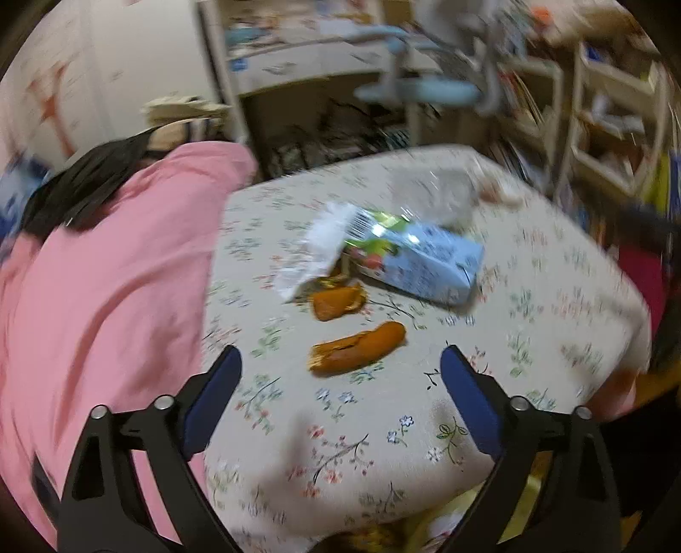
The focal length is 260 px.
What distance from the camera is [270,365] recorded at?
202 mm

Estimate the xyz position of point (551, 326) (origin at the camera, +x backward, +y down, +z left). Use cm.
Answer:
(-17.9, 4.5, -19.6)

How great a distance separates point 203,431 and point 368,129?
5.615 ft

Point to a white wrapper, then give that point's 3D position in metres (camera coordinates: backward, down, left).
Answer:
(315, 251), at (-0.233, -0.023, 0.021)

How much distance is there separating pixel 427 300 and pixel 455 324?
0.114 ft

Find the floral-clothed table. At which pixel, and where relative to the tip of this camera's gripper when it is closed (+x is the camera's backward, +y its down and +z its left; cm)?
(383, 446), offset (-1.5, 7.7, -3.0)

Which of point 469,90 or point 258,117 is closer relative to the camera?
point 469,90

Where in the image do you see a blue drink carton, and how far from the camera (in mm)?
(425,263), 206 mm

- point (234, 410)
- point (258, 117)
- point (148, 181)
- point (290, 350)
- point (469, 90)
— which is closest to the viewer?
point (234, 410)

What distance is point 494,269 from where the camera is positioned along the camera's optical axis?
0.241 m

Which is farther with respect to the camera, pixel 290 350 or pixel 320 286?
pixel 320 286

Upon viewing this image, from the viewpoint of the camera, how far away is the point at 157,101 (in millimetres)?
647

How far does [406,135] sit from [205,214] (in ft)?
4.553

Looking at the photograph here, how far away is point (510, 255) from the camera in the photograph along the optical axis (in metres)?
0.251

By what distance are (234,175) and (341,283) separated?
16.83 inches

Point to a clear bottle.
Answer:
(434,195)

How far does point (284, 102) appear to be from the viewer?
1.381 m

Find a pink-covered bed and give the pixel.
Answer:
(106, 277)

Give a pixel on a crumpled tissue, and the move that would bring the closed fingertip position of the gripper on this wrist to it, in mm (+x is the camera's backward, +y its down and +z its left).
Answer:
[498, 195], offset (-185, -152, -231)

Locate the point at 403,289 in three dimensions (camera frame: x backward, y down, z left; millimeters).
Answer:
(-230, 11, -58)

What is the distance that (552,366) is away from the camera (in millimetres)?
154

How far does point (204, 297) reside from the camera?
270mm

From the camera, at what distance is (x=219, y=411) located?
83 mm
